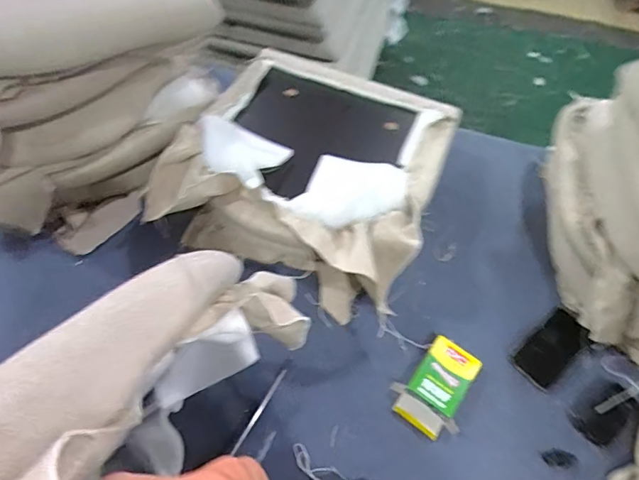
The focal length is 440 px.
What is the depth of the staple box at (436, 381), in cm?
69.7
